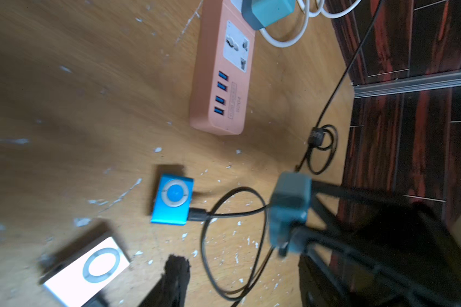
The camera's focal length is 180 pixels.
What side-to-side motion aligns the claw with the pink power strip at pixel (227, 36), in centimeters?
1.2 cm left.

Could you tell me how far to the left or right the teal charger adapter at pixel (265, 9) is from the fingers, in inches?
0.9 in right.

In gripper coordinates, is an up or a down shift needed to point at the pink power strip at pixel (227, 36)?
Up.

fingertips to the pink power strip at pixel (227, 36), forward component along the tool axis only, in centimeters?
14.1 cm.

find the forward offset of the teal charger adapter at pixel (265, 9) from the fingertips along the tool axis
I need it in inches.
6.0 in.

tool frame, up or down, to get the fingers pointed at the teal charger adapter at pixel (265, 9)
Up.

